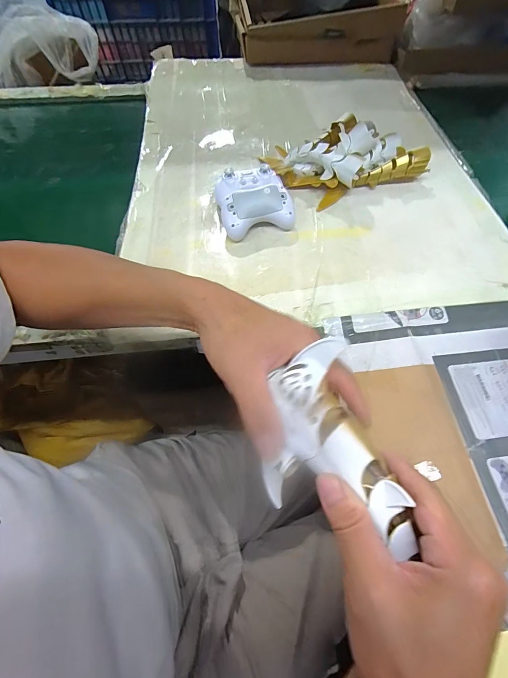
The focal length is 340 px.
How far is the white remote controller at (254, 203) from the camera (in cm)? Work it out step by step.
Opposite edges: (218, 213), (291, 196)
True size ≈ 11.8 cm
Size in the image = sqrt((291 - 218)^2 + (213 - 196)^2) = 75 px
Depth = focal length * true size / size in the image = 340 * 11.8 / 75 = 53.5 cm
